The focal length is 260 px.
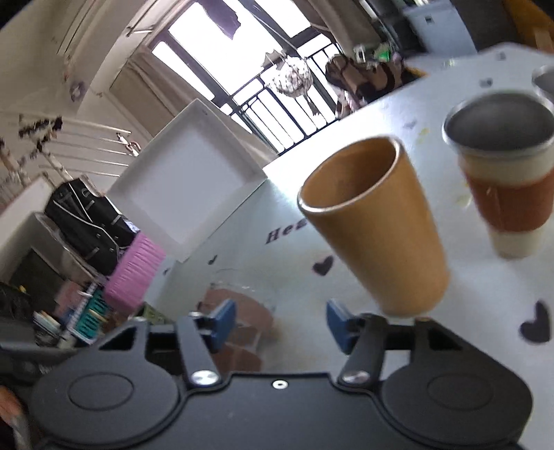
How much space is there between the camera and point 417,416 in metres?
0.040

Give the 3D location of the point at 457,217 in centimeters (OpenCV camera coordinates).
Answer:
(16.3, -2.1, 20.0)

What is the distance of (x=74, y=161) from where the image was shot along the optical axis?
1.366 meters

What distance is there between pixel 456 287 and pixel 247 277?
0.911ft

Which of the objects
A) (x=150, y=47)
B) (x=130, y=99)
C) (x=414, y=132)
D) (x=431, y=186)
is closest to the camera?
(x=431, y=186)

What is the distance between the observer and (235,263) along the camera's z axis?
42.4cm

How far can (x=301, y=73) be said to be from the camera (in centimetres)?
155.9

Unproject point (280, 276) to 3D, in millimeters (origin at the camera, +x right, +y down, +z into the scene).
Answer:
(-3, 45, 322)

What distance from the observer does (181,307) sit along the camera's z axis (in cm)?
44.7

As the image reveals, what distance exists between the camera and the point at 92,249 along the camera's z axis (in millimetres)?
1277

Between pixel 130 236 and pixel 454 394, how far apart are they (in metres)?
1.856

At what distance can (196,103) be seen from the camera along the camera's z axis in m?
0.512

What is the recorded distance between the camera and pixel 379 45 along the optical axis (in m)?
1.602

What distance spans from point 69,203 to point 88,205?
0.148 metres

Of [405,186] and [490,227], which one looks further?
[490,227]

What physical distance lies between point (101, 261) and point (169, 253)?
1.135 meters

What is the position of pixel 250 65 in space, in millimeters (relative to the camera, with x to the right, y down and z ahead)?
(-328, -1748, 2130)

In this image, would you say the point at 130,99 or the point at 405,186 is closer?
the point at 405,186

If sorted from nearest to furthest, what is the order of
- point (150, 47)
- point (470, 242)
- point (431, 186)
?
point (470, 242)
point (431, 186)
point (150, 47)

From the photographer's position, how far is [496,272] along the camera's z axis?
0.143 metres

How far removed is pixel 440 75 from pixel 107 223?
185.9 cm

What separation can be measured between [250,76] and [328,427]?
2.771 meters

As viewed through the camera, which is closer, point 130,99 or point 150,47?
point 150,47
